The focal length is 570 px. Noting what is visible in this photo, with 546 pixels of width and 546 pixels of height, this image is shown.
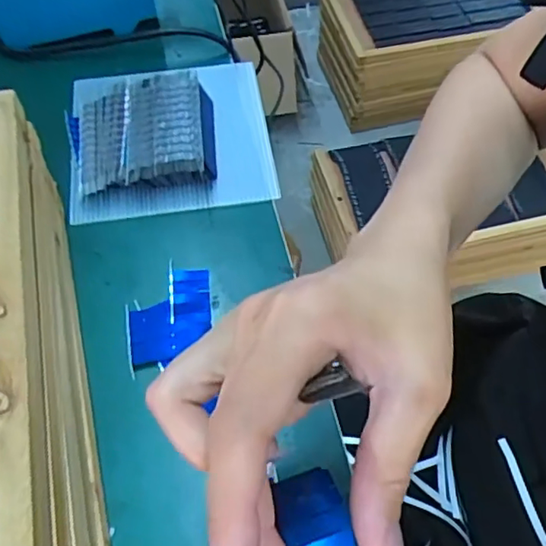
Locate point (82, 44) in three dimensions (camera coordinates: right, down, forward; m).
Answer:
(-0.167, -0.200, 0.501)

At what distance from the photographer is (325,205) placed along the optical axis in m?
1.18

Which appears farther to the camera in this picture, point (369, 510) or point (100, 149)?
point (100, 149)

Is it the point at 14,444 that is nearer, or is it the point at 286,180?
the point at 14,444

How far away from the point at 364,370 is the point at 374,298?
2.5 cm

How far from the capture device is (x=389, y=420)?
7.13 inches

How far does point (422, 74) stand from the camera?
1.35 m

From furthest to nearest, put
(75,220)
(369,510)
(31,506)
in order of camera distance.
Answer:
(75,220) > (31,506) > (369,510)

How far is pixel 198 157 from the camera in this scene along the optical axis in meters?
0.42

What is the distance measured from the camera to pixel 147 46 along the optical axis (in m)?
0.51

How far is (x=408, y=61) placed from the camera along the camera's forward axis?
1294 mm

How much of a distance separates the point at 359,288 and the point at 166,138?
0.908 feet

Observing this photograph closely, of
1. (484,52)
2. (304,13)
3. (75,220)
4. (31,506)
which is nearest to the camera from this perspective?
(31,506)

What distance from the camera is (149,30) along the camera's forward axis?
0.51 m

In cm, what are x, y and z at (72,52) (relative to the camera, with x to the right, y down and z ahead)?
(-17.4, -19.1, 49.7)

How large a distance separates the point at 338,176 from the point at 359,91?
1.020 feet

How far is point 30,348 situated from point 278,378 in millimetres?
156

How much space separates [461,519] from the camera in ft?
1.40

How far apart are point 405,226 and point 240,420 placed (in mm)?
117

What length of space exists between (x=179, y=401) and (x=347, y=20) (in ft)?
4.16

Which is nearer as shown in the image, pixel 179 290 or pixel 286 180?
pixel 179 290

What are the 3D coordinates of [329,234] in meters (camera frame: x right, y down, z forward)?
(0.120, -0.082, 1.217)

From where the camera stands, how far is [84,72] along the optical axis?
19.40 inches
